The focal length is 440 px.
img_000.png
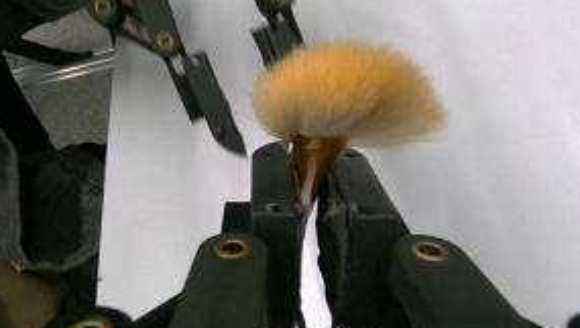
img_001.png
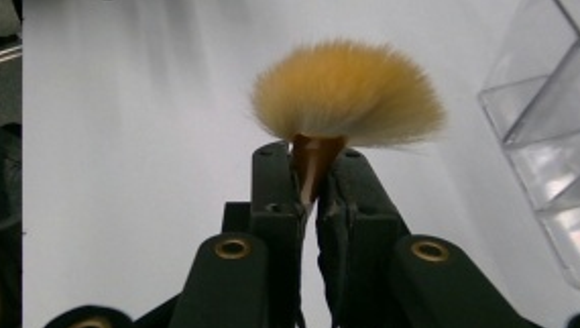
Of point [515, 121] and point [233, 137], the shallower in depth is point [515, 121].
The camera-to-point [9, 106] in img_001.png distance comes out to 1.061 m.
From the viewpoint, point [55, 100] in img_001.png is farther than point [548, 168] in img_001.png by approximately 0.088 m.
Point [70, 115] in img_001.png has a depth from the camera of 0.320 m.
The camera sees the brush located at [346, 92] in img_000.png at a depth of 0.087 m.
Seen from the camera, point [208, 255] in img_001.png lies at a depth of 0.070 m.
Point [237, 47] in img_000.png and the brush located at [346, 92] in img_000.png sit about 0.247 m from each other.
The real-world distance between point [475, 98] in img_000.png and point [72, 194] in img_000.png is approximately 0.300 m.
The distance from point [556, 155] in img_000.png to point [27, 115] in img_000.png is 0.480 m.
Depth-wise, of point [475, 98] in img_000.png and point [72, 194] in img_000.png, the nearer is point [475, 98] in img_000.png.
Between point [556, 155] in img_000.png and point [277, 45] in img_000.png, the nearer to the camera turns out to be point [277, 45] in img_000.png.
